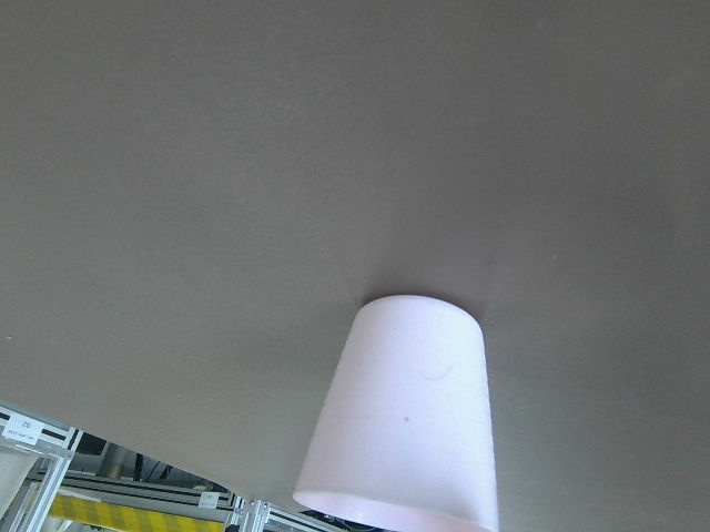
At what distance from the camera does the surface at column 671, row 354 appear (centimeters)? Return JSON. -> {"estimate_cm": 21.9}
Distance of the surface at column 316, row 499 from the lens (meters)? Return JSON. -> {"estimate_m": 0.180}
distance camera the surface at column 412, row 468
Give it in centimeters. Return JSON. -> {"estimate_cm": 16.3}
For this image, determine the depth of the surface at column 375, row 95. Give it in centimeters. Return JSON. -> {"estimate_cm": 13.5}
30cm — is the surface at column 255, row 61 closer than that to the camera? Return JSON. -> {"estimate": true}
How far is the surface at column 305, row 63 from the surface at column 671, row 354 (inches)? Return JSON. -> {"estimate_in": 7.6}
